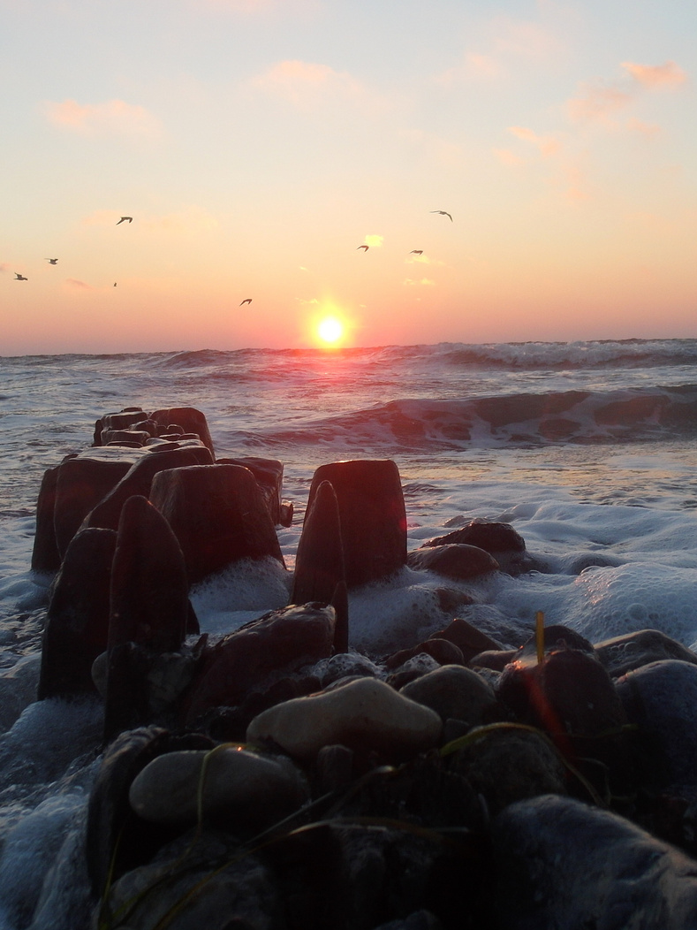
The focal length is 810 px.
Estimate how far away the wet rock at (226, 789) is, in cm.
160.5
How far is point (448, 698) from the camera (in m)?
1.908
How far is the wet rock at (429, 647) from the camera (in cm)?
254.3
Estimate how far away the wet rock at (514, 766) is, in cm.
165.2
